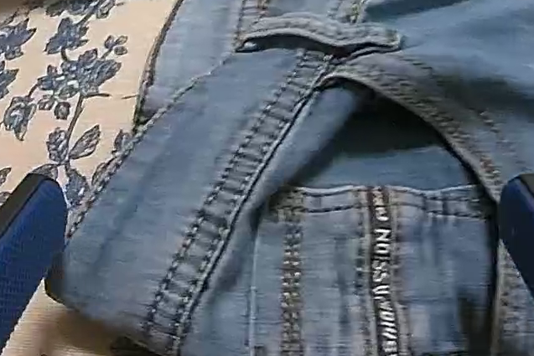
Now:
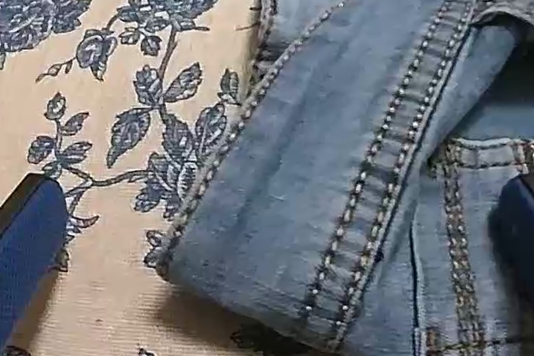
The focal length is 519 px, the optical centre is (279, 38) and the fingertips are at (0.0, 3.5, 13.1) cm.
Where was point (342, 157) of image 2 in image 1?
[184, 205]
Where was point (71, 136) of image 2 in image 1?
out of view
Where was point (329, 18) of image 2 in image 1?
[194, 86]
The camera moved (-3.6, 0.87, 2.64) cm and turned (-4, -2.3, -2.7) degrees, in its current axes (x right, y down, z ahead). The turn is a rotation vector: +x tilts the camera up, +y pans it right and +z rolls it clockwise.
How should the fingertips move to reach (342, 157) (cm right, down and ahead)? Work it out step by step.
Match in image 1: (184, 205)
Lens distortion: small
Corrected for the turn = (184, 205) rotated by (4, 2.3, 2.7) degrees = (200, 161)
Disparity in x = 200 - 342 = -142 px
Pixels from centre = 200 - 279 = -79 px
Depth = (focal length * move right - pixels from centre * move ahead) / disparity = (519 * (-3.6) - (-79) * 2.64) / (-142) = (-1868.4 - (-208.56)) / (-142) = -1659.84 / (-142) = 11.7 cm
Right of the camera = (x - centre x) * depth / focal length = (342 - 279) * 11.7 / 519 = 1.4 cm
Down from the camera = (y - centre y) * depth / focal length = (157 - 38) * 11.7 / 519 = 2.7 cm
From the fingertips = (right, down, depth) - fingertips = (1.4, 2.7, 11.7) - (0.0, 3.5, 13.1) = (1.4, -0.8, -1.4) cm
If I closed now, would that point be between the fingertips? maybe
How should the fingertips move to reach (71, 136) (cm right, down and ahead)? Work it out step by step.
Match in image 1: out of view, so can't triangulate
Estimated depth ~ 14.2 cm
Right of the camera ~ -6.1 cm
Down from the camera ~ 2.9 cm
From the fingertips = (right, down, depth) - fingertips = (-6.1, 2.9, 14.2) - (0.0, 3.5, 13.1) = (-6.1, -0.6, 1.1) cm
If I closed now, would that point be between the fingertips? no
